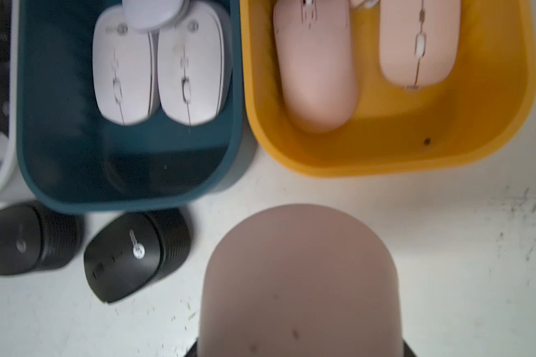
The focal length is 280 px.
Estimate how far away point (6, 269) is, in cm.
23.4
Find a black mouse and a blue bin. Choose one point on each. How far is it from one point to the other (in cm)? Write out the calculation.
Black mouse: at (140, 249), depth ≈ 21.2 cm
Blue bin: at (93, 165), depth ≈ 23.6 cm
Difference in the image plane ≈ 8.2 cm
Depth difference = 23.6 - 21.2 = 2.4 cm
Distance = √(difference in the image plane² + depth difference²) = √(8.2² + 2.4²) = 8.5 cm
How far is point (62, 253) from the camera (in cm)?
23.6
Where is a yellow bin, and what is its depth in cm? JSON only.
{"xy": [440, 126], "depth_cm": 21.3}
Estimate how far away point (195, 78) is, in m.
0.219
